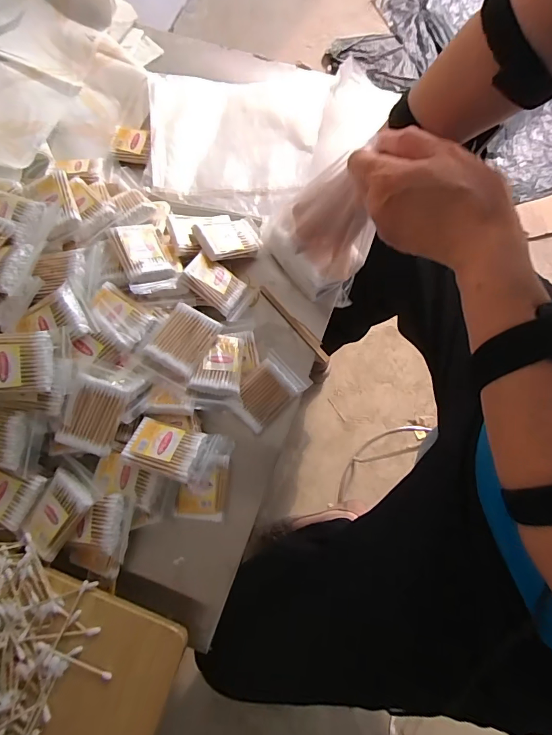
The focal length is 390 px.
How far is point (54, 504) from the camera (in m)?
0.388
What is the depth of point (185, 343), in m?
0.425
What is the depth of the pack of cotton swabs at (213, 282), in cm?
47.6
